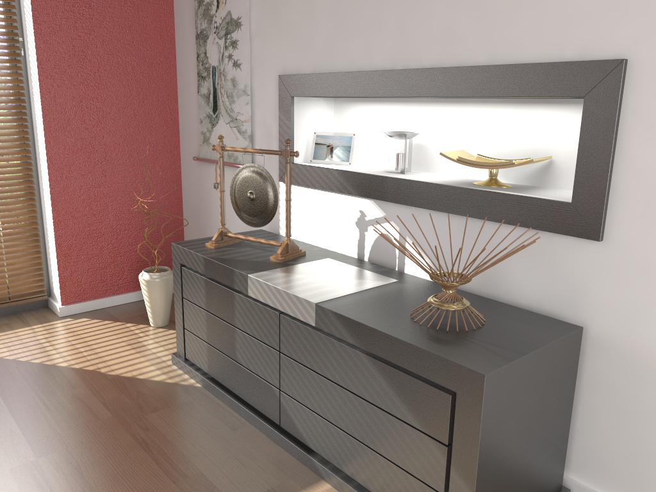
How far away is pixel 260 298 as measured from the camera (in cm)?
210

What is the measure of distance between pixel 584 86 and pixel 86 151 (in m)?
2.68

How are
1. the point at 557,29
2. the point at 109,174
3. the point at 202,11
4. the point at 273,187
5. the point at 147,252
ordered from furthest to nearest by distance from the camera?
1. the point at 147,252
2. the point at 109,174
3. the point at 202,11
4. the point at 273,187
5. the point at 557,29

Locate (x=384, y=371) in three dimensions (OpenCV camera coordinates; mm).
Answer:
(163, 365, 1648)

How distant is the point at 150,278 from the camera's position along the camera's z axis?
309cm

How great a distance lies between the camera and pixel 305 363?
1.94 m

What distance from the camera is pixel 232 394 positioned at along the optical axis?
7.80 ft

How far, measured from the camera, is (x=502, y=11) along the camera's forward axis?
5.94 feet

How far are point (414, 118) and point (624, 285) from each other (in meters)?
1.17

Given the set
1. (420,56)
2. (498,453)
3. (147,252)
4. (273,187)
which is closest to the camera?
(498,453)

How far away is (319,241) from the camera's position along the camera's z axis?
269cm

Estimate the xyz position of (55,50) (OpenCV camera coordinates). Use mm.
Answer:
(-1468, -1051, 3060)

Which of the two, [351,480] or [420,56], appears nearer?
[351,480]

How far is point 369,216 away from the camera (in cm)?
241

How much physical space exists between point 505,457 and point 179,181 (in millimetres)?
2766

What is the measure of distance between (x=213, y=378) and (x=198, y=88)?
172cm

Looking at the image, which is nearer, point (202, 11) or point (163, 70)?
point (202, 11)

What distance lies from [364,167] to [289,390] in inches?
42.8

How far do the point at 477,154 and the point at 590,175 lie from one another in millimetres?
571

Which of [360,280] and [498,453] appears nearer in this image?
[498,453]

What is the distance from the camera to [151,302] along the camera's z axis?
3.14 metres

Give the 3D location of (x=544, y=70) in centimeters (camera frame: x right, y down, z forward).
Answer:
(65, -53, 171)

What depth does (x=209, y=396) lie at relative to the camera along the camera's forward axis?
2.46 meters
